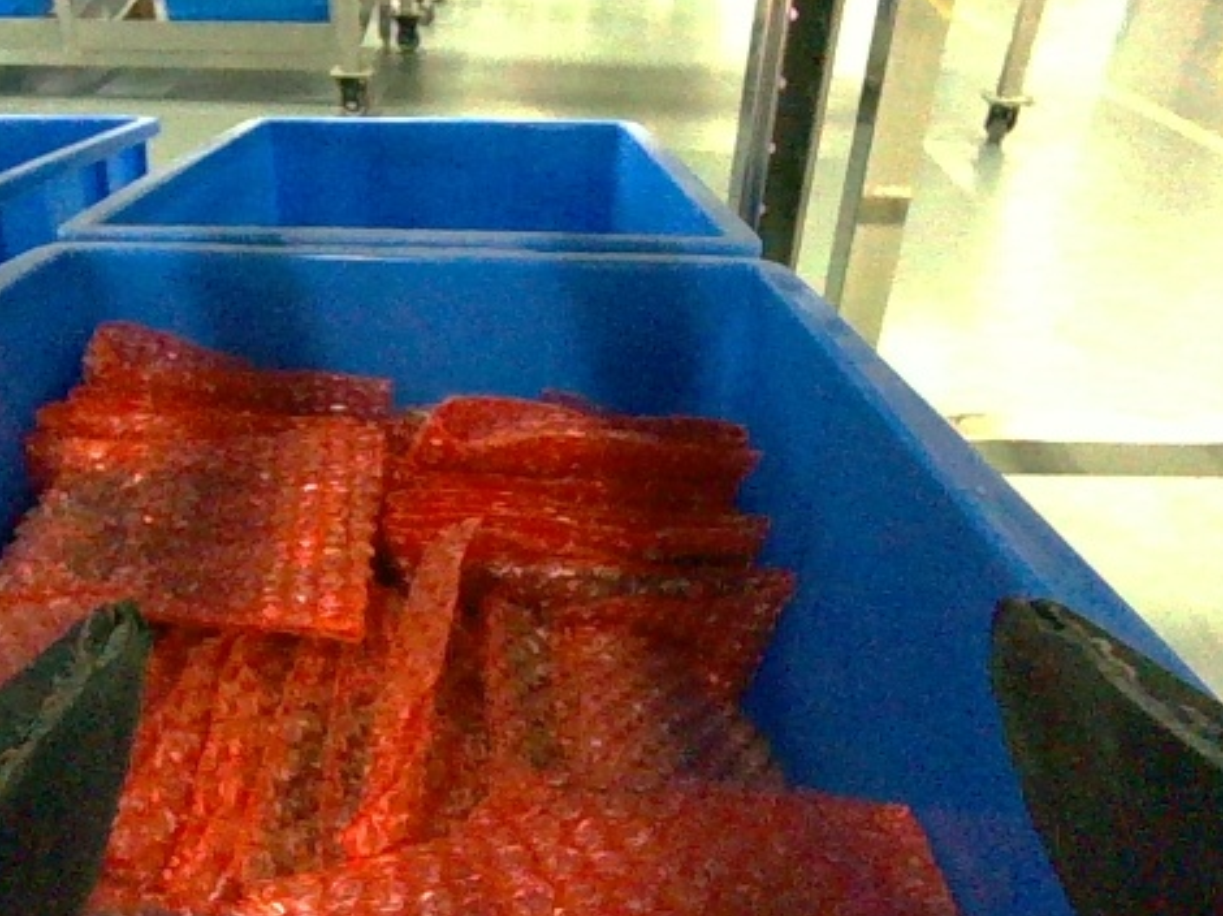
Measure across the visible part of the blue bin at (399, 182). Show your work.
Actual size ≈ 34.6 cm
Edge pixels: (148, 177), (707, 190)
Size in the image = √((707 - 148)² + (190 - 177)²) = 559 px
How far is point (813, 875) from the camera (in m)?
0.229
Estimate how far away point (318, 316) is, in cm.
49.5
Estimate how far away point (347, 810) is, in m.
0.274
